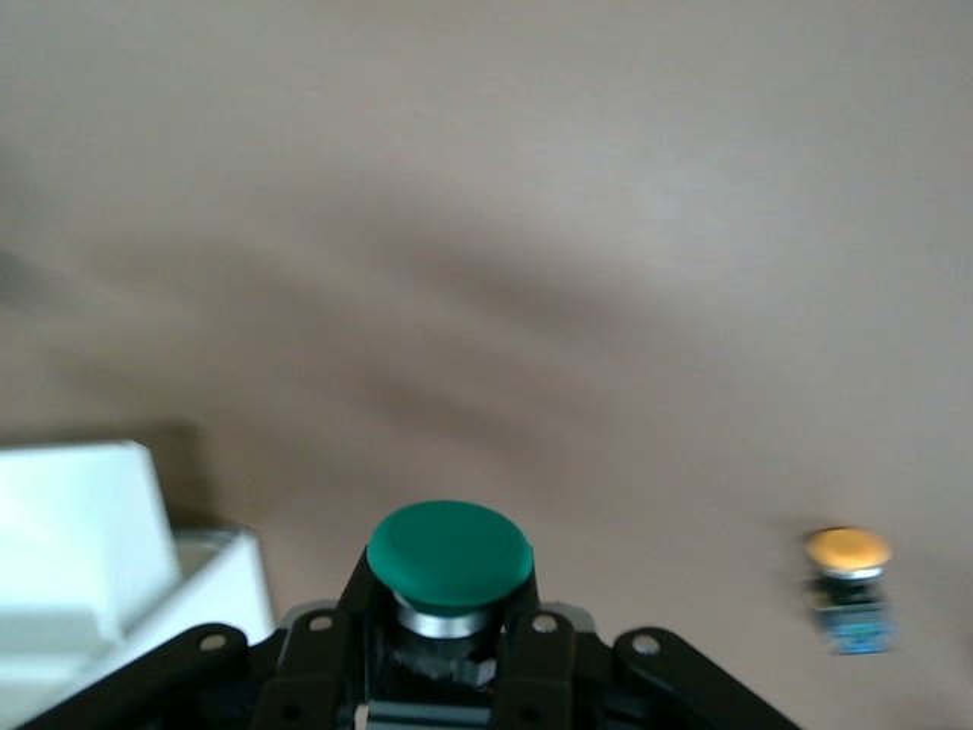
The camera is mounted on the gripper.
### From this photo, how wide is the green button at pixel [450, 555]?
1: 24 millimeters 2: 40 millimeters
2

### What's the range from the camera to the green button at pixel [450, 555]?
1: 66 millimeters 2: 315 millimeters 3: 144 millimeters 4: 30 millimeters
3

